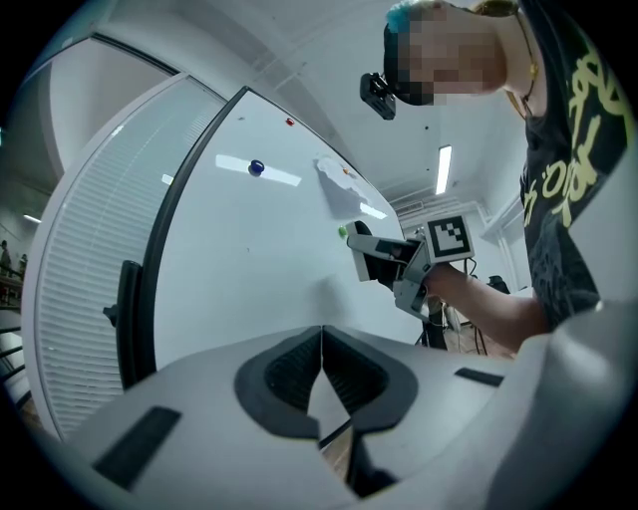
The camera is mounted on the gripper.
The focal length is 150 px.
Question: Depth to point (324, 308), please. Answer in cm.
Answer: about 27 cm

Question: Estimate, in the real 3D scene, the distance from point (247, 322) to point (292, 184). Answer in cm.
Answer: about 29 cm

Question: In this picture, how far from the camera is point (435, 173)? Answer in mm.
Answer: about 3291 mm

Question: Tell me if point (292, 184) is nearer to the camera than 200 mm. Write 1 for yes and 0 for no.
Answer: 0

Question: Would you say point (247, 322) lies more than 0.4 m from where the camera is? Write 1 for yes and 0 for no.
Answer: 0

